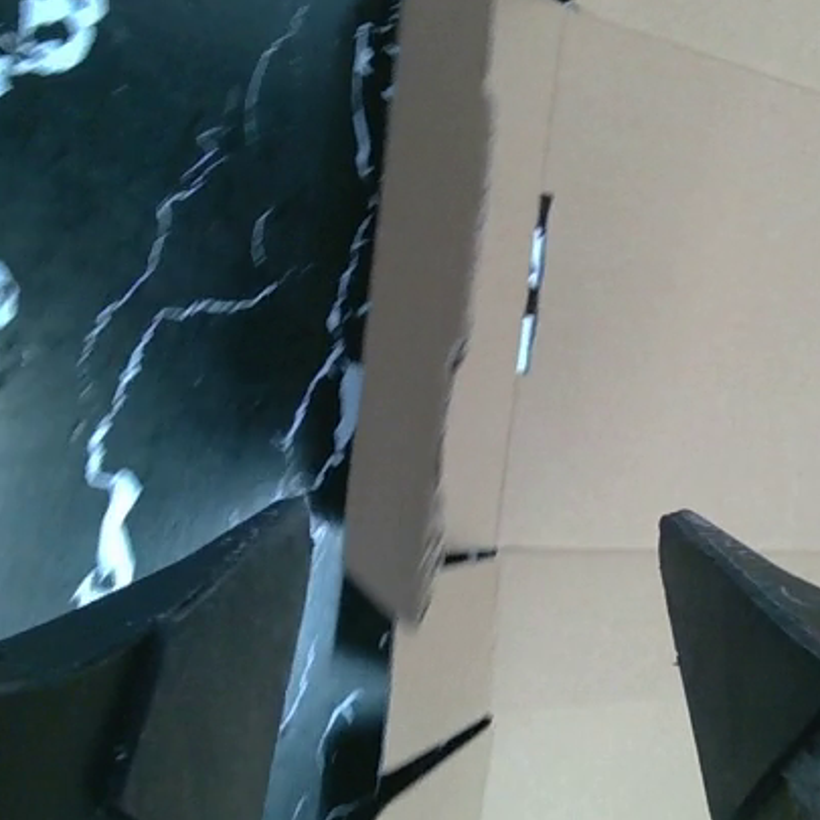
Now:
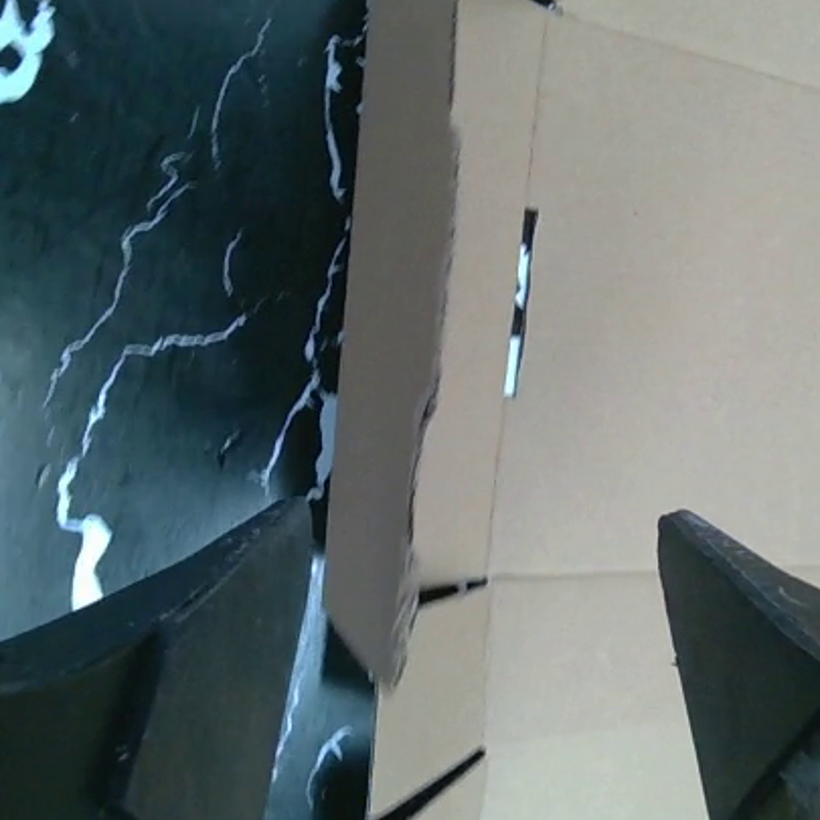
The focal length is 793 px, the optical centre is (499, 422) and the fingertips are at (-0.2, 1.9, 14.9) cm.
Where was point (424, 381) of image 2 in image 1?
[454, 334]
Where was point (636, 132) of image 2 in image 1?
[646, 125]
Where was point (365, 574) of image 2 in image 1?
[385, 533]
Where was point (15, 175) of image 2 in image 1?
[63, 141]
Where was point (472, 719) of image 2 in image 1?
[479, 686]
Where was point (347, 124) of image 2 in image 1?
[376, 106]
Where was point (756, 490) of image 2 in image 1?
[755, 476]
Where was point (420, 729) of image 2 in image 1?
[431, 689]
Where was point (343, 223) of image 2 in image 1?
[367, 200]
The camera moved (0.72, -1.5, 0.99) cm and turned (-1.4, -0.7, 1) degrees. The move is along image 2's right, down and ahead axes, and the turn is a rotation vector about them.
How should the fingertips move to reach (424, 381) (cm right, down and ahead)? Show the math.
Match in image 1: (454, 334)
Lens distortion: small
Without the rotation = (454, 334) rotated by (1.4, 0.7, -1) degrees = (462, 315)
Shift in y = 315 - 381 = -66 px
Pixels from centre = 315 - 422 = -107 px
Depth = (focal length * move down - pixels from centre * move ahead) / shift = (793 * (-1.5) - (-107) * 0.99) / (-66) = (-1189.5 - (-105.93)) / (-66) = -1083.57 / (-66) = 16.4 cm
Right of the camera = (x - centre x) * depth / focal length = (424 - 499) * 16.4 / 793 = -1.6 cm
Down from the camera = (y - centre y) * depth / focal length = (381 - 422) * 16.4 / 793 = -0.8 cm
Offset = (right, down, depth) - fingertips = (-1.6, -0.8, 16.4) - (-0.2, 1.9, 14.9) = (-1.4, -2.7, 1.5) cm
Between the fingers? no
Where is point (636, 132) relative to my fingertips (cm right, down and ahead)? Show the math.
Match in image 1: (646, 125)
Lens distortion: small
Without the rotation = (646, 125) rotated by (1.4, 0.7, -1) degrees = (652, 99)
Shift in y = 99 - 132 = -33 px
Pixels from centre = 99 - 422 = -323 px
Depth = (focal length * move down - pixels from centre * move ahead) / shift = (793 * (-1.5) - (-323) * 0.99) / (-33) = (-1189.5 - (-319.77)) / (-33) = -869.73 / (-33) = 26.4 cm
Right of the camera = (x - centre x) * depth / focal length = (636 - 499) * 26.4 / 793 = 4.6 cm
Down from the camera = (y - centre y) * depth / focal length = (132 - 422) * 26.4 / 793 = -9.7 cm
Offset = (right, down, depth) - fingertips = (4.6, -9.7, 26.4) - (-0.2, 1.9, 14.9) = (4.8, -11.6, 11.5) cm
Between the fingers? no
